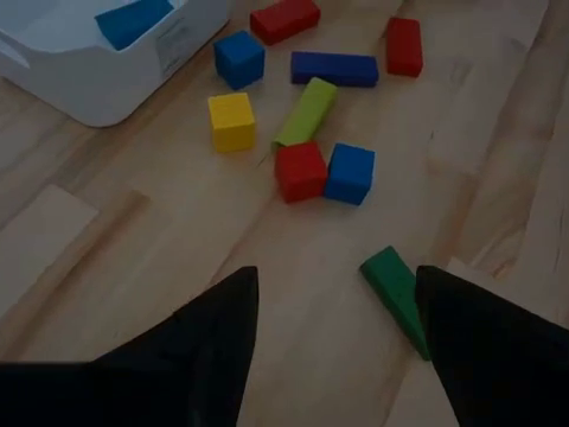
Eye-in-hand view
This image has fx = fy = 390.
| the point at 192,84 vs the point at 557,290 nearer | point at 557,290 |
| the point at 12,256 distance to camera (cm) | 25.2 |
| sensor-to-point at 110,254 distance (cm) | 25.8 |
| the point at 298,210 observed depth (cm) | 28.3 |
| distance between the point at 110,254 and the point at 557,290 (cm) | 31.9 |
| depth at the point at 351,140 (cm) | 31.5 |
| estimated depth of the point at 362,94 (cm) | 33.7 |
| distance between the point at 192,84 and the point at 362,94 (cm) | 14.6 |
